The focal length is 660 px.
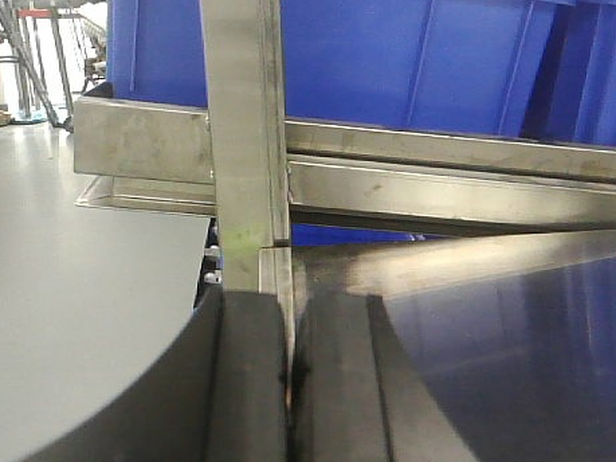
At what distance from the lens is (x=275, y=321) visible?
10.4cm

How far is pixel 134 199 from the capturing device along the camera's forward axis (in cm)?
64.1

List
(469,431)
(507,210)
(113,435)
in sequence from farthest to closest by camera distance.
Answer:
(507,210)
(469,431)
(113,435)

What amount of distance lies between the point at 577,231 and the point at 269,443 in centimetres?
57.4

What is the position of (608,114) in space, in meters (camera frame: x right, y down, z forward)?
(0.288, -0.112, 0.655)

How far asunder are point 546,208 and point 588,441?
1.015 feet

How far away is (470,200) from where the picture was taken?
595 millimetres

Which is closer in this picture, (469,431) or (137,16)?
(469,431)

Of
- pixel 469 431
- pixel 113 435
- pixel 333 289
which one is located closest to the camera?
pixel 113 435

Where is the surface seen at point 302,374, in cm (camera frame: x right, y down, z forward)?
(-0.1, 2.0, 9.3)

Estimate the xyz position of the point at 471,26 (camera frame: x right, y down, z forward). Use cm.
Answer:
(16.3, -20.5, 66.6)

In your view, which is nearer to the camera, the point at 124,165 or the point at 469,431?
the point at 469,431

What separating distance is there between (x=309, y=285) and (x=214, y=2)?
0.23 metres

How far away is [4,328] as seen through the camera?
1692mm

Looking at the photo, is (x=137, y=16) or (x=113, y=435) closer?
(x=113, y=435)

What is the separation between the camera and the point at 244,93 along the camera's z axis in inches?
21.34

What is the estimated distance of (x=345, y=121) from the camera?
2.269 ft

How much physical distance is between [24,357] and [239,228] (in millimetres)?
1187

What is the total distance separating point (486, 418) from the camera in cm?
34.7

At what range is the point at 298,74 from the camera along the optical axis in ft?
2.20

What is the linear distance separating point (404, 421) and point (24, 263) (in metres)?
2.22

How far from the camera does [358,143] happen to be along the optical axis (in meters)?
0.61

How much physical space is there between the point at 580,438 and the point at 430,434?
286 millimetres
